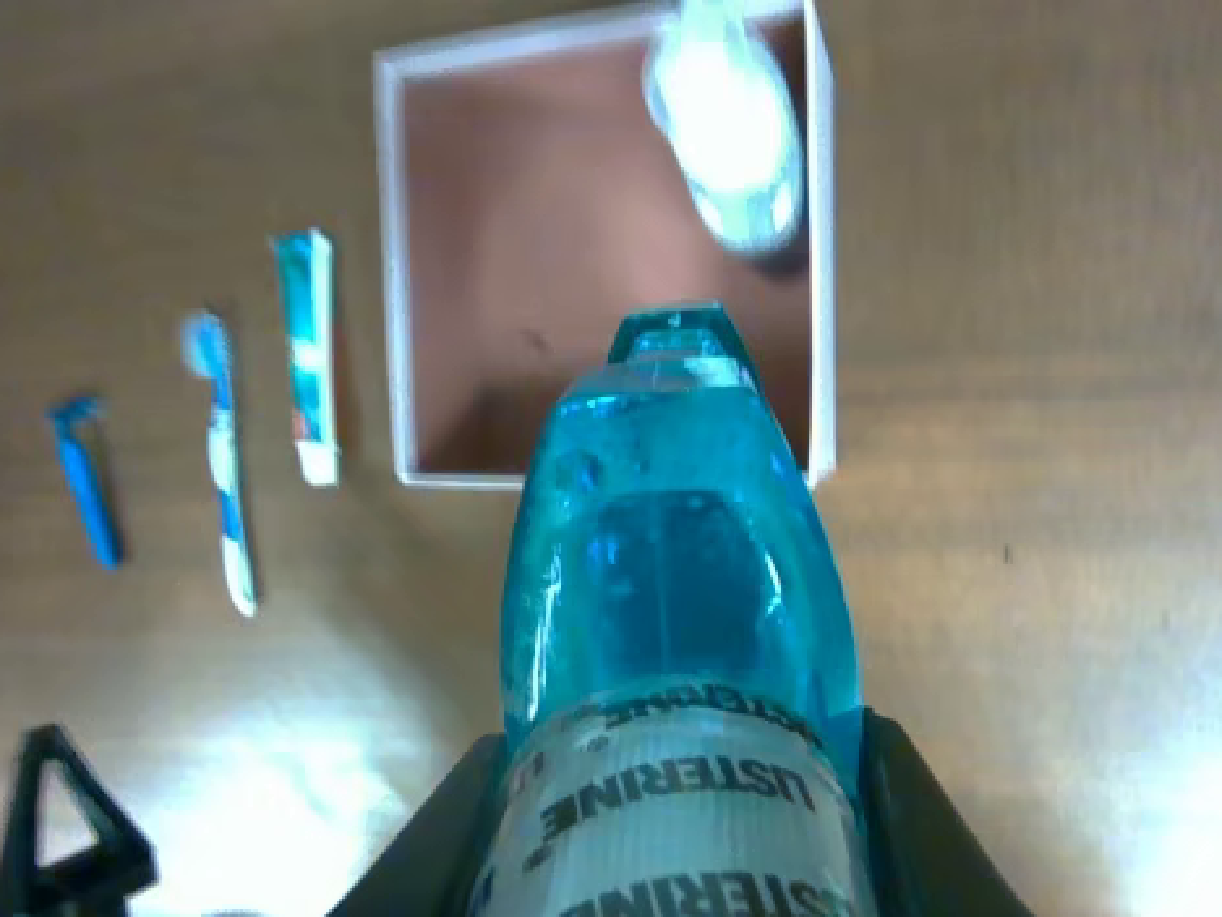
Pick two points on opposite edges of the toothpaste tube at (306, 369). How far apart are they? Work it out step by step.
True size ~ 15.0 cm
Edges: (302, 231), (311, 484)
Apparent size = sqrt((311 - 302)**2 + (484 - 231)**2) = 253 px
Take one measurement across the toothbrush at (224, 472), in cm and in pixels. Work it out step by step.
True size ~ 19.0 cm
Edges: (201, 311), (244, 611)
Apparent size = sqrt((244 - 201)**2 + (611 - 311)**2) = 303 px
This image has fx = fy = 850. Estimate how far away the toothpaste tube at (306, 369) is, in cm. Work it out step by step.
Distance = focal length * true size / apparent size = 850 * 15.0 / 253 = 50.4 cm
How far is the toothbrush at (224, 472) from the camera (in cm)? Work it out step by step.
Distance = focal length * true size / apparent size = 850 * 19.0 / 303 = 53.3 cm
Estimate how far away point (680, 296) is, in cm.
44.0
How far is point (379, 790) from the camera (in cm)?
52.5
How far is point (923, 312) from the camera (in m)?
0.404
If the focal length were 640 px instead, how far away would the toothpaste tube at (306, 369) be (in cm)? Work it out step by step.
Distance = focal length * true size / apparent size = 640 * 15.0 / 253 = 37.9 cm
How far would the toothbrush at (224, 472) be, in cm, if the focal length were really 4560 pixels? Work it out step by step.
Distance = focal length * true size / apparent size = 4560 * 19.0 / 303 = 285.9 cm
